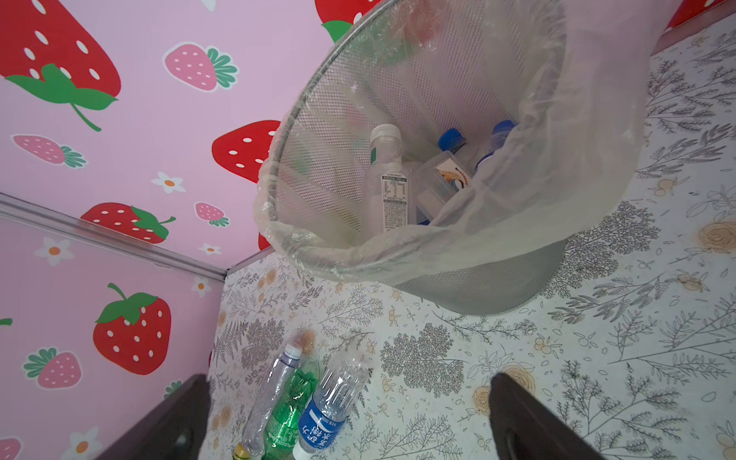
true distance pixel (x=647, y=296) to pixel (x=205, y=104): 61.8 centimetres
sensor-to-pixel (x=114, y=274) distance: 68.1 centimetres
pixel (x=115, y=240) z distance from camera: 69.1 centimetres
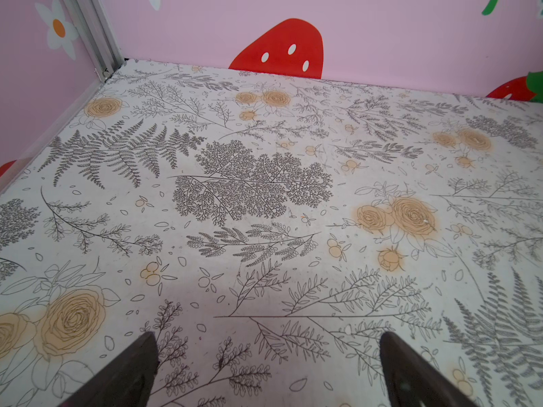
true distance pixel (x=222, y=41) to pixel (x=352, y=282): 38.4 centimetres
sensor-to-pixel (x=314, y=325) distance: 15.4 centimetres
pixel (x=389, y=245) z distance from camera: 19.5 centimetres
